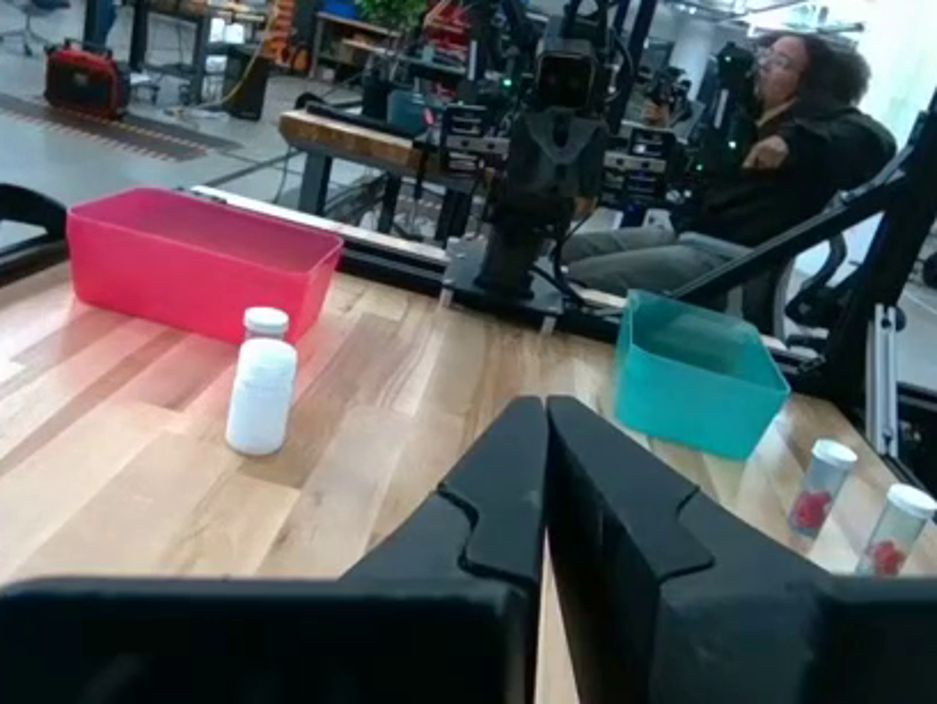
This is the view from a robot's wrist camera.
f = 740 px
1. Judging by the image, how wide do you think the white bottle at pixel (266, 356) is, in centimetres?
Roughly 3.2 centimetres
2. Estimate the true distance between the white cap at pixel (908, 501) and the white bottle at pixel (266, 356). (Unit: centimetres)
Roughly 39.4 centimetres
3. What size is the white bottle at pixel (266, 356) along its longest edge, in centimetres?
Roughly 6.8 centimetres
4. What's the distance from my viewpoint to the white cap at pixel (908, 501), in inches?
Roughly 17.7 inches
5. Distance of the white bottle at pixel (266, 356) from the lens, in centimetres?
Roughly 42.2 centimetres
